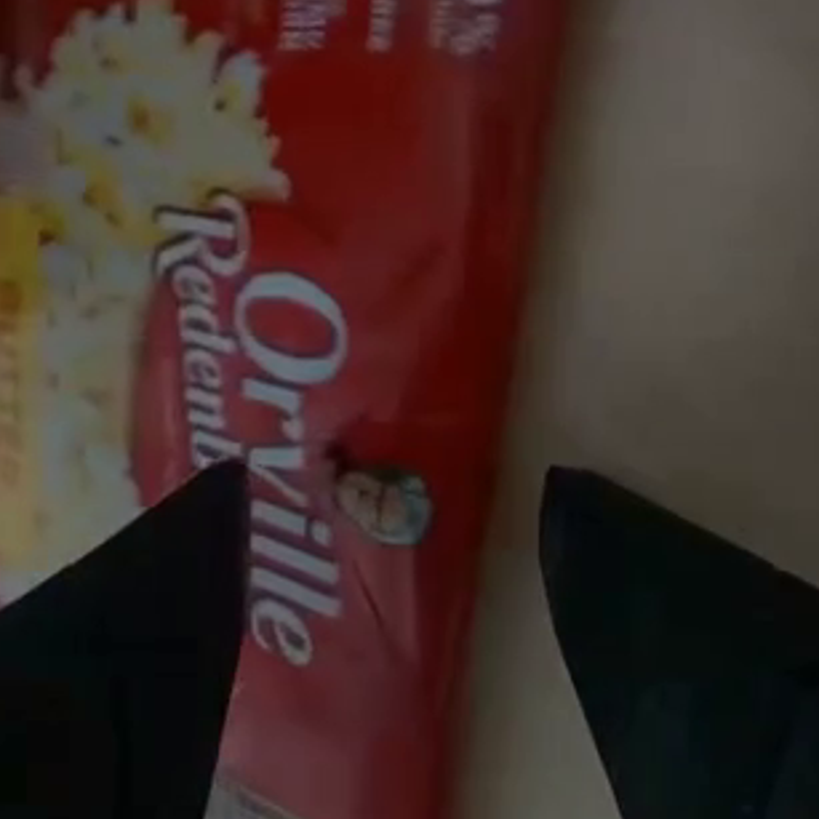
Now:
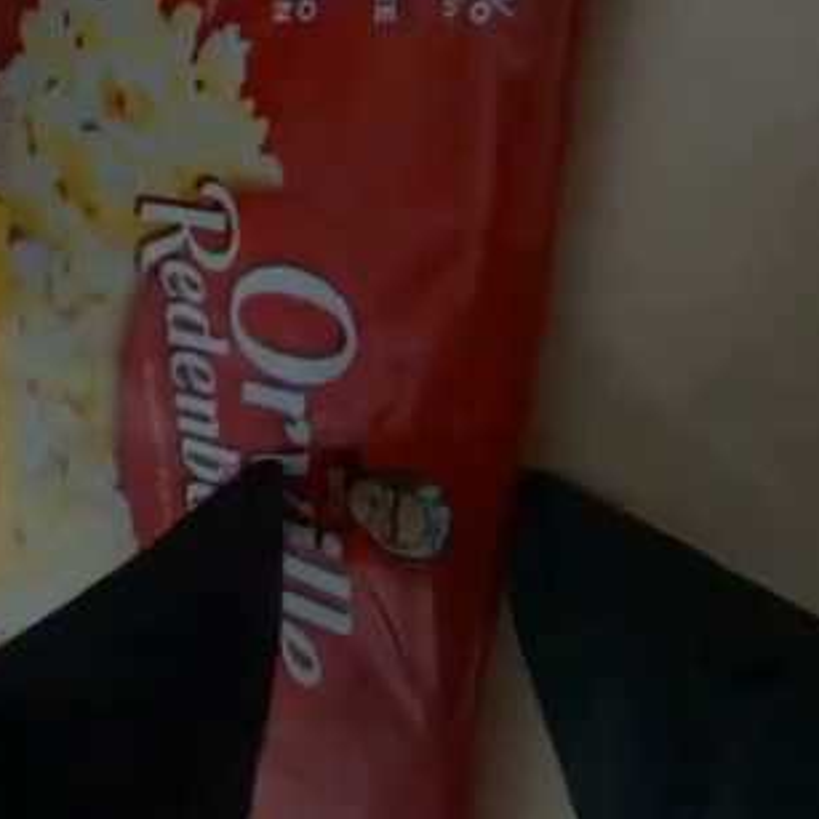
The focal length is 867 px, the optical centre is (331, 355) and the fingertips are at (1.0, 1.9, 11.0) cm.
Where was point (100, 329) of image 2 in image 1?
[118, 328]
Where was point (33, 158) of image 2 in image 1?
[62, 169]
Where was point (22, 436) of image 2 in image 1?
[44, 427]
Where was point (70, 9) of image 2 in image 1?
[99, 34]
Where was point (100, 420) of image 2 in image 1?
[116, 412]
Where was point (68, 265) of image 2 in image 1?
[90, 268]
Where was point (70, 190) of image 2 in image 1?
[96, 199]
